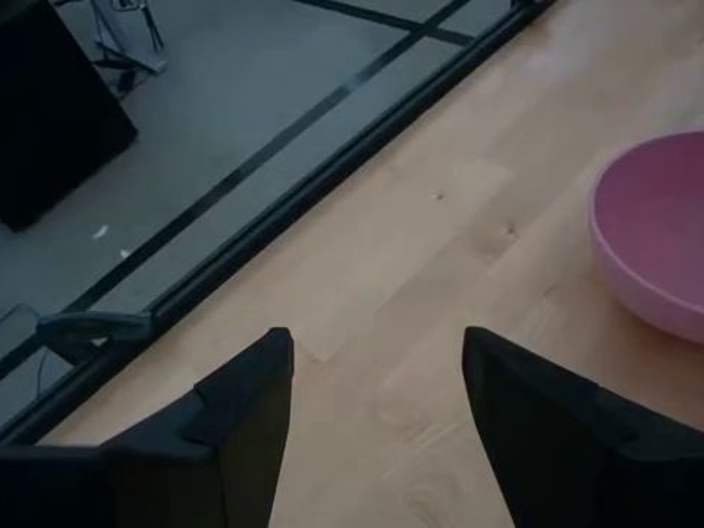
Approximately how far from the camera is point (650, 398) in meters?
0.30

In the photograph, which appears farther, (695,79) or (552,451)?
(695,79)

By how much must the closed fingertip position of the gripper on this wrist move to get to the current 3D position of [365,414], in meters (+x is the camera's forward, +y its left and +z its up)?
(0.219, -0.003, -0.084)

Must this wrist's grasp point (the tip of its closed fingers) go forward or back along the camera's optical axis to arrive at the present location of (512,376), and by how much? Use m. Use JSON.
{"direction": "back", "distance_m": 0.026}

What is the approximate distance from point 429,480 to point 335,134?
1.55m

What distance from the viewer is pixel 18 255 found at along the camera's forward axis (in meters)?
1.70

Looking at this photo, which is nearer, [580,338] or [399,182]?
[580,338]

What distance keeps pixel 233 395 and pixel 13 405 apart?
62.34 inches

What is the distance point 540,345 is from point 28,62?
1.89 metres

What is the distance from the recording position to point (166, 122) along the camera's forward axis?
2.00 m

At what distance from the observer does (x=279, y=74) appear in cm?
204.5

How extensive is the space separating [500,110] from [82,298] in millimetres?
1463

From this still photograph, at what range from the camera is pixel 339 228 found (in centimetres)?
43.7

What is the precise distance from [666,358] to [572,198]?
149 mm

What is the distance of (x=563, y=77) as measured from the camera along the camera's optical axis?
0.50 m

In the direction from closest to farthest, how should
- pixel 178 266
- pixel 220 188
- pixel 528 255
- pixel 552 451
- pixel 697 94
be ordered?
1. pixel 552 451
2. pixel 528 255
3. pixel 697 94
4. pixel 178 266
5. pixel 220 188

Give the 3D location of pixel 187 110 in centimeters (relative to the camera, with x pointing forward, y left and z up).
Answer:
(202.2, 71.1, 66.0)

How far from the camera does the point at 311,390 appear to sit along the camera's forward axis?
0.35 metres

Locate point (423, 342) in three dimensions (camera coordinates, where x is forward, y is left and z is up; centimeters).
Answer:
(35.2, -5.2, -5.8)

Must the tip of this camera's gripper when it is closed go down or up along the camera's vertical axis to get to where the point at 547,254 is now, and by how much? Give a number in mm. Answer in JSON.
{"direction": "up", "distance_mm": 27}

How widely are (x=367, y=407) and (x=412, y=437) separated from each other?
1.48 inches

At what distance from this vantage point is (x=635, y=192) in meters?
0.34

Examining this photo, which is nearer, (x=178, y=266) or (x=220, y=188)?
(x=178, y=266)

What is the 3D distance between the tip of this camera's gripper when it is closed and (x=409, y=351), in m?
0.25

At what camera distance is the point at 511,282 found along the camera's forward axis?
0.37m

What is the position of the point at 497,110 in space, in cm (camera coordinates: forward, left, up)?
(48.8, -14.8, 15.6)

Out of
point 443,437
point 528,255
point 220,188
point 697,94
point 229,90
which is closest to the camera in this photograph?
point 443,437
